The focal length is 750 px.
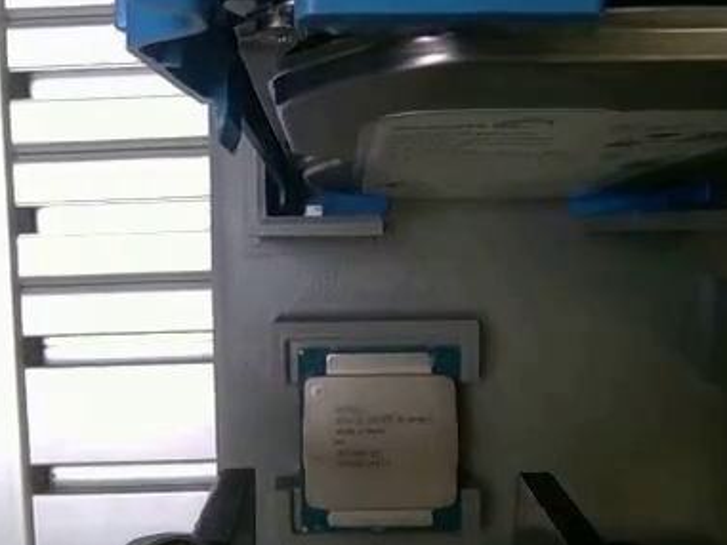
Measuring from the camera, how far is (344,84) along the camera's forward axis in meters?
0.081

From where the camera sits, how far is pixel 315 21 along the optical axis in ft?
0.207

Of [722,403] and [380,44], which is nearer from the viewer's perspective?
[380,44]

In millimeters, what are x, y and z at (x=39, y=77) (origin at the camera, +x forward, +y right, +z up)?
(221, -98, 59)

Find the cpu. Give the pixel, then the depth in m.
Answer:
[378,448], 0.206 m

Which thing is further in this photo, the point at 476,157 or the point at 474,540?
the point at 474,540

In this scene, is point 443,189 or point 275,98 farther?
point 443,189

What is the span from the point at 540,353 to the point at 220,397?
0.094 m

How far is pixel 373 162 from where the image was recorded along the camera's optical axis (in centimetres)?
14.1

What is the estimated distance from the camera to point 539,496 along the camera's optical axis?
135 mm

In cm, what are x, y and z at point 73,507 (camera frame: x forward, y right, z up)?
(22.6, -9.0, -7.3)

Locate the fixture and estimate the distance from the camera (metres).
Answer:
(628, 383), 0.221 metres

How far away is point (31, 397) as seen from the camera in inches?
8.82

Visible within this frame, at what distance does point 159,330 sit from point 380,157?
0.119m

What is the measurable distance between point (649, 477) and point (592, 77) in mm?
174

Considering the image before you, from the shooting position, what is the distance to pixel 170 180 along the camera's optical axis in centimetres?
22.2

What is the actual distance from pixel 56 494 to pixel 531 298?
15.6 cm

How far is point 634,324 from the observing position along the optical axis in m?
0.220

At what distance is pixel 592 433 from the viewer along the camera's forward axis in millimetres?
221
